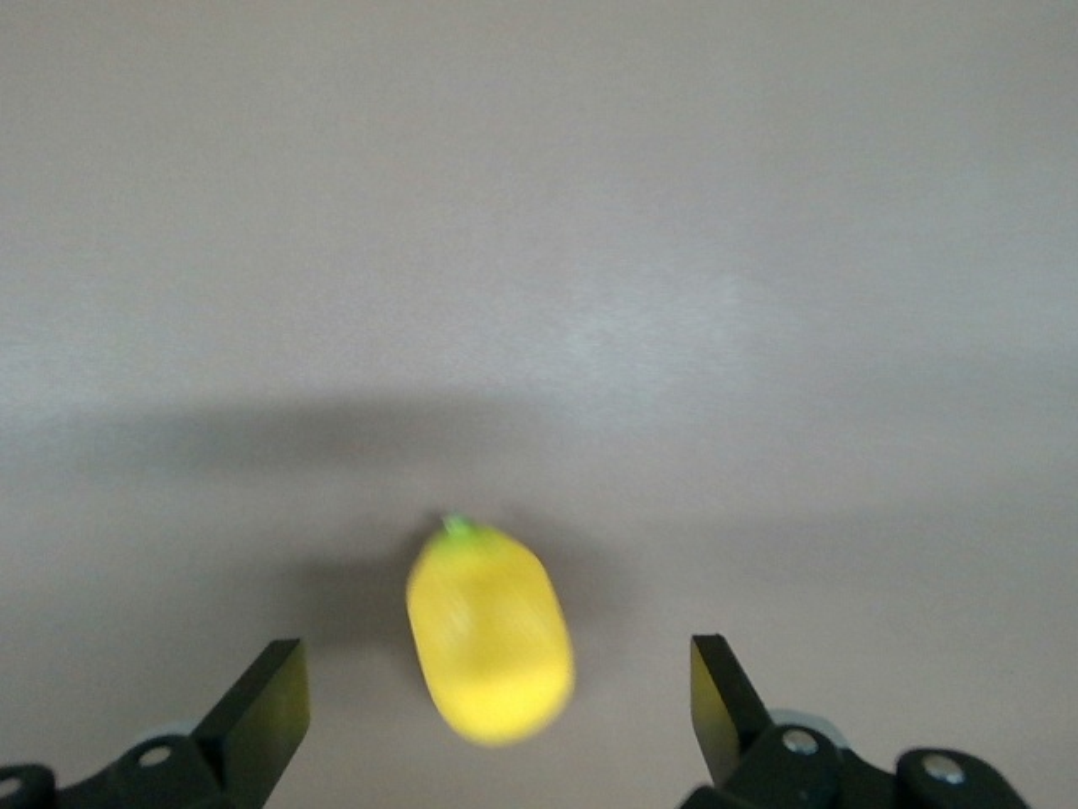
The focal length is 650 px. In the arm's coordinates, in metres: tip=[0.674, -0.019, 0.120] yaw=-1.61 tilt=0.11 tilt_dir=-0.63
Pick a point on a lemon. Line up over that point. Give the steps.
Lemon: at (484, 610)
Where the gripper would land: (498, 568)
Gap right in the image ≈ -0.006 m
Gap up in the image ≈ -0.012 m
Image right, in the arm's axes = (cos(yaw), sin(yaw)) = (cos(-1.61), sin(-1.61)) = (-0.039, -0.999)
Image up, in the arm's axes = (-sin(yaw), cos(yaw)) = (0.999, -0.039)
Move = gap right × image right + gap up × image up = -0.006 × (-0.039, -0.999) + (-0.012) × (0.999, -0.039) = (-0.012, 0.006) m
New position = tip + move = (0.674, -0.019) + (-0.012, 0.006) = (0.662, -0.013) m
Distance to move = √((-0.012)² + 0.006²) = 0.013 m
Lined up before the move (within 0.02 m)? 0.013 < 0.02, so yes
